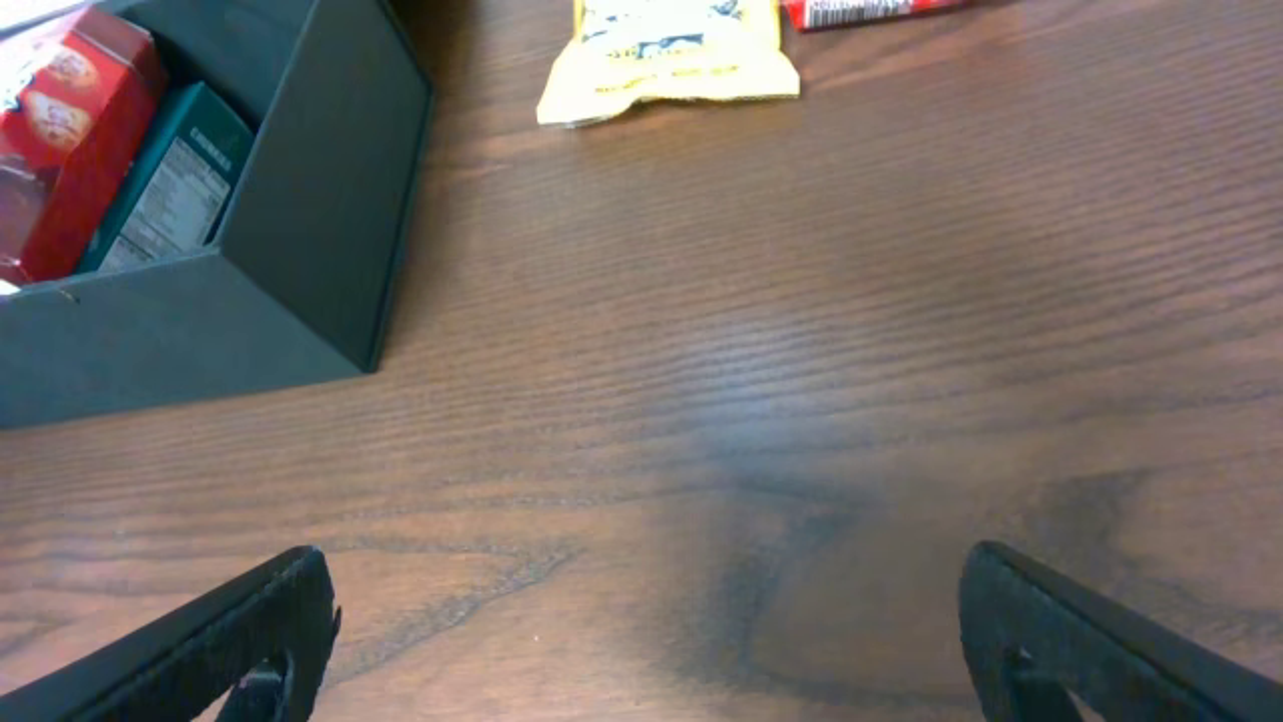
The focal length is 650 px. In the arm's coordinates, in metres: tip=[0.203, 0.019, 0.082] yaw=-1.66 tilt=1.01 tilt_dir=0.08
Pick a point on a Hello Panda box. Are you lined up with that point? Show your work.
Hello Panda box: pixel (83, 73)
Spot straight below the gripper: (725, 673)
Offset right in the picture ~ -0.251 m
Offset up in the picture ~ 0.230 m
Picture right, in the arm's axes = (cos(yaw), sin(yaw)) = (cos(-1.66), sin(-1.66)) = (-0.089, -0.996)
Picture up, in the arm's axes = (-sin(yaw), cos(yaw)) = (0.996, -0.089)
Move = offset right * picture right + offset up * picture up = -0.251 * (-0.089, -0.996) + 0.230 * (0.996, -0.089) = (0.251, 0.230) m
New position = tip + move = (0.203, 0.019) + (0.251, 0.230) = (0.454, 0.249) m
Distance to move = sqrt(0.251**2 + 0.230**2) = 0.340 m
Lined up (within 0.02 m)? 0.340 >= 0.02, so no
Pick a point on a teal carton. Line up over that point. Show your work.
Teal carton: pixel (181, 181)
Spot straight below the gripper: (725, 673)
Offset right in the picture ~ -0.241 m
Offset up in the picture ~ 0.211 m
Picture right, in the arm's axes = (cos(yaw), sin(yaw)) = (cos(-1.66), sin(-1.66)) = (-0.089, -0.996)
Picture up, in the arm's axes = (-sin(yaw), cos(yaw)) = (0.996, -0.089)
Move = offset right * picture right + offset up * picture up = -0.241 * (-0.089, -0.996) + 0.211 * (0.996, -0.089) = (0.232, 0.221) m
New position = tip + move = (0.203, 0.019) + (0.232, 0.221) = (0.435, 0.240) m
Distance to move = sqrt(0.232**2 + 0.221**2) = 0.320 m
Lined up already (within 0.02 m)? 0.320 >= 0.02, so no
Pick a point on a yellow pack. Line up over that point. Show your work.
Yellow pack: pixel (656, 49)
Spot straight below the gripper: (725, 673)
Offset right in the picture ~ -0.010 m
Offset up in the picture ~ 0.237 m
Picture right, in the arm's axes = (cos(yaw), sin(yaw)) = (cos(-1.66), sin(-1.66)) = (-0.089, -0.996)
Picture up, in the arm's axes = (-sin(yaw), cos(yaw)) = (0.996, -0.089)
Move = offset right * picture right + offset up * picture up = -0.010 * (-0.089, -0.996) + 0.237 * (0.996, -0.089) = (0.237, -0.011) m
New position = tip + move = (0.203, 0.019) + (0.237, -0.011) = (0.440, 0.008) m
Distance to move = sqrt(0.237**2 + (-0.011)**2) = 0.237 m
Lined up already (within 0.02 m)? 0.237 >= 0.02, so no
